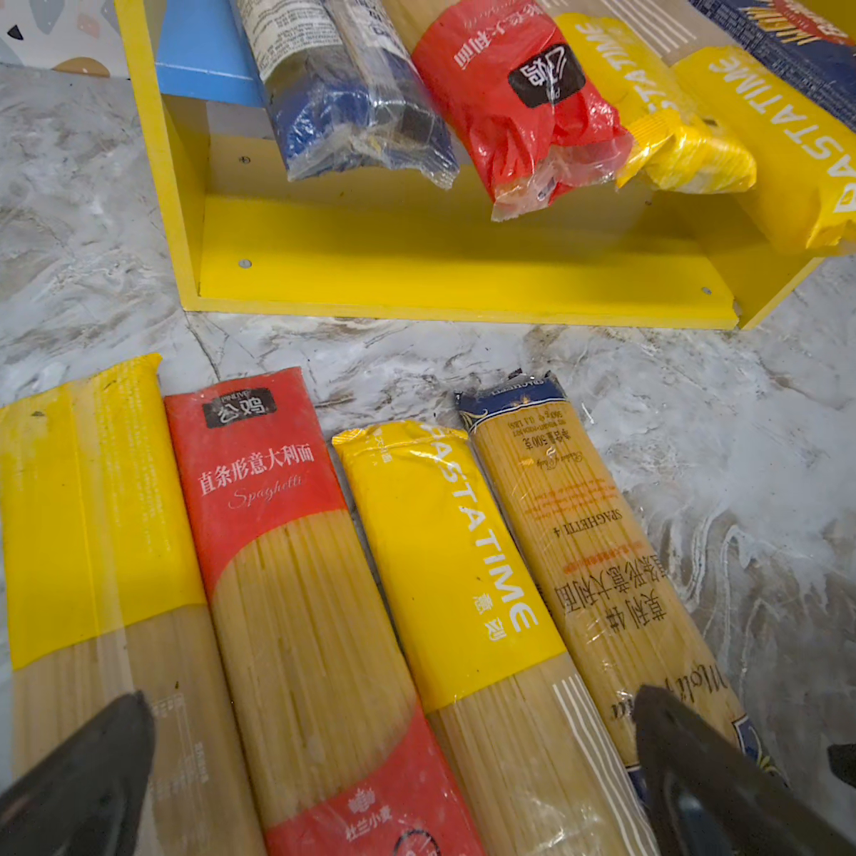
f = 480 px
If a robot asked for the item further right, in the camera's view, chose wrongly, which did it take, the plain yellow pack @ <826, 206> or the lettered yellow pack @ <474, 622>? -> the lettered yellow pack
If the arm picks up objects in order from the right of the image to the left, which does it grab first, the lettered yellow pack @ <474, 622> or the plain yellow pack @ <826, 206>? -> the plain yellow pack
